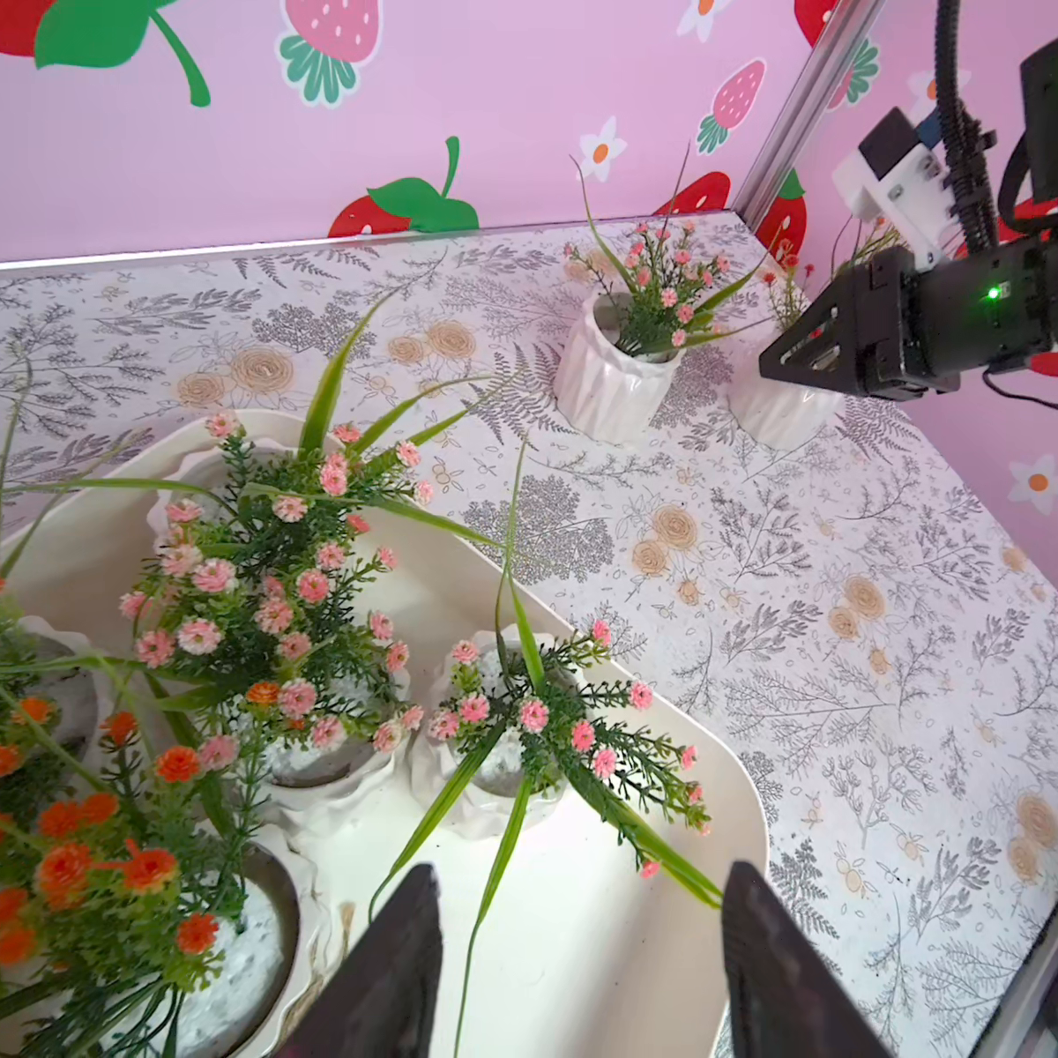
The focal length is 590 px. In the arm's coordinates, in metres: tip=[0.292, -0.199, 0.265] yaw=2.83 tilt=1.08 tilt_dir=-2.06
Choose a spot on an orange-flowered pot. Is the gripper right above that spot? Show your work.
Orange-flowered pot: at (242, 954)
Spot straight below the gripper: (438, 940)
Gap right in the image ≈ -0.077 m
Gap up in the image ≈ -0.006 m
Image right, in the arm's axes = (cos(yaw), sin(yaw)) = (cos(2.83), sin(2.83)) = (-0.952, 0.307)
Image up, in the arm's axes = (-sin(yaw), cos(yaw)) = (-0.307, -0.952)
Move = gap right × image right + gap up × image up = -0.077 × (-0.952, 0.307) + (-0.006) × (-0.307, -0.952) = (0.075, -0.018) m
New position = tip + move = (0.292, -0.199) + (0.075, -0.018) = (0.367, -0.217) m
Distance to move = √(0.075² + (-0.018)²) = 0.077 m
Lined up (within 0.02 m)? 0.077 ≥ 0.02, so no
